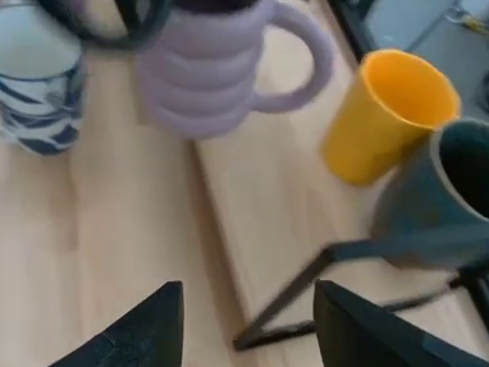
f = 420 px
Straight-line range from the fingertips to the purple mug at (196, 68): 186 millimetres.
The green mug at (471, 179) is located 315 millimetres from the end effector's fingertips.
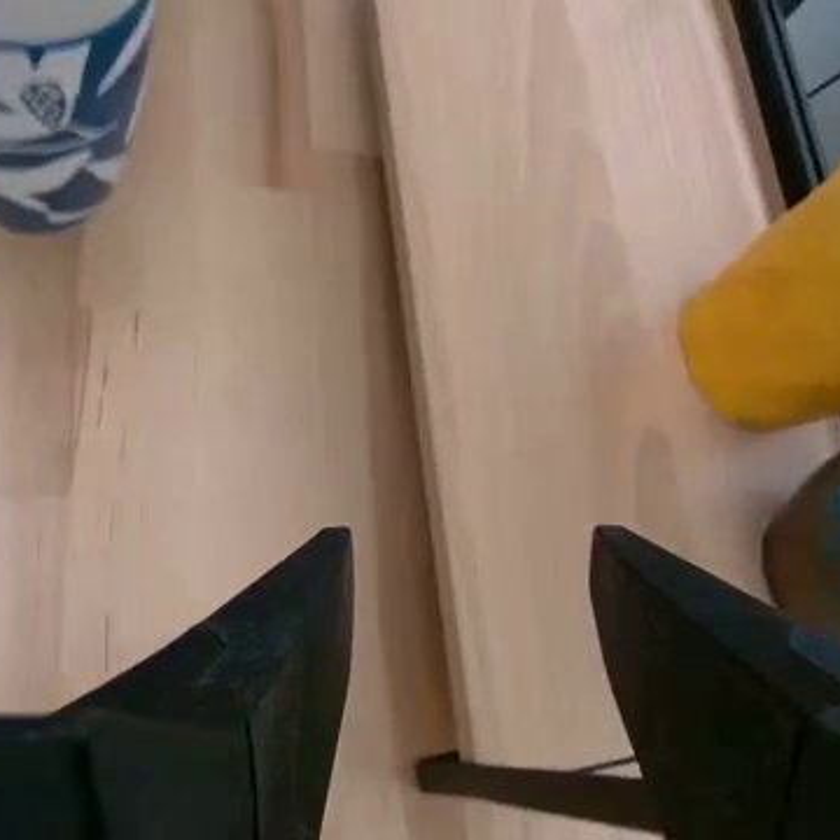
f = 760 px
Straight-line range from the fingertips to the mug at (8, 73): 184 millimetres.
